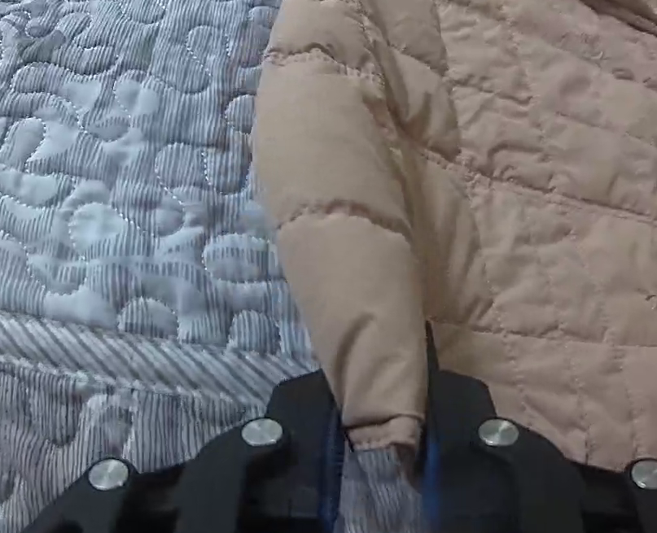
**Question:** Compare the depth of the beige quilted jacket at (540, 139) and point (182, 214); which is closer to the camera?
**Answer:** point (182, 214)

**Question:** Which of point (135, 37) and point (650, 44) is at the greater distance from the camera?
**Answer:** point (650, 44)

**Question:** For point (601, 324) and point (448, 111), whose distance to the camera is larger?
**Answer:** point (448, 111)

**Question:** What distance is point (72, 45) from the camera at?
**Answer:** 0.195m

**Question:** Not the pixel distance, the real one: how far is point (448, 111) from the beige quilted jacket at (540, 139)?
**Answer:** 0.049m

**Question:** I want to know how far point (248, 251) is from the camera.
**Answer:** 0.170m

